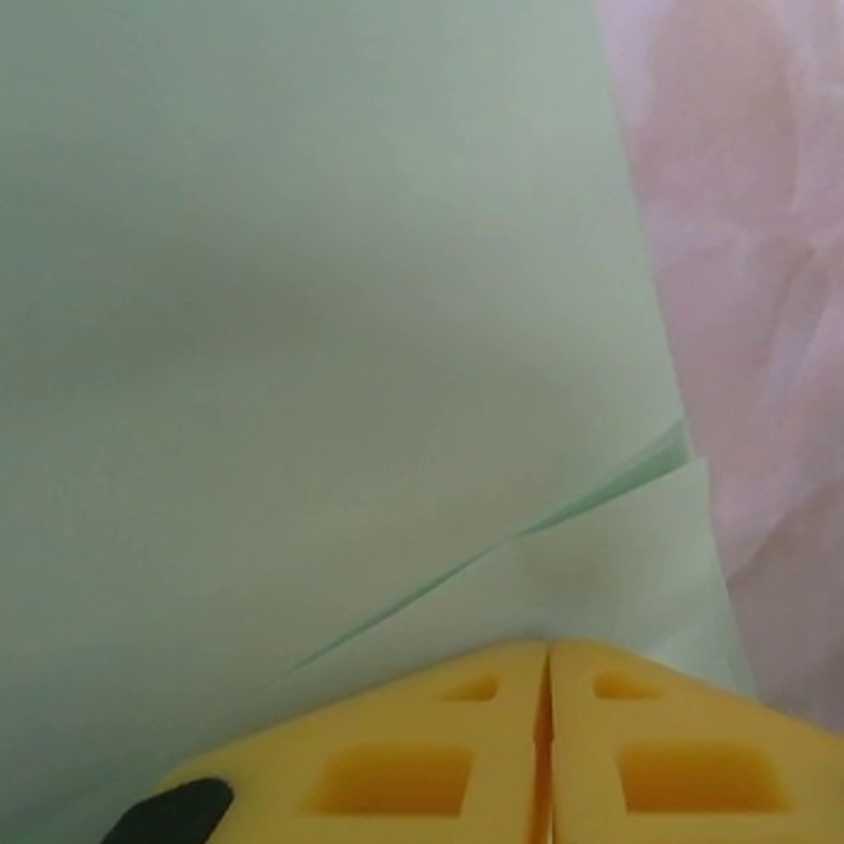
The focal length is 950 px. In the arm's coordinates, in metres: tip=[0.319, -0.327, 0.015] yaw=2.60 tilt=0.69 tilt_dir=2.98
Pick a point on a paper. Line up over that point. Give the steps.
Paper: pixel (218, 297)
Going straight down, the gripper lands at: (544, 682)
Error right in the picture ≈ -0.030 m
Error up in the picture ≈ 0.042 m
Picture right, in the arm's axes = (cos(yaw), sin(yaw)) = (cos(2.60), sin(2.60)) = (-0.857, 0.516)
Picture up, in the arm's axes = (-sin(yaw), cos(yaw)) = (-0.516, -0.857)
Move = error right × picture right + error up × picture up = -0.030 × (-0.857, 0.516) + 0.042 × (-0.516, -0.857) = (0.004, -0.051) m
Goal = tip + move = (0.319, -0.327) + (0.004, -0.051) = (0.323, -0.378) m
Distance to move = √(0.004² + (-0.051)²) = 0.051 m
Lined up before the move (within 0.02 m)? 0.051 ≥ 0.02, so no
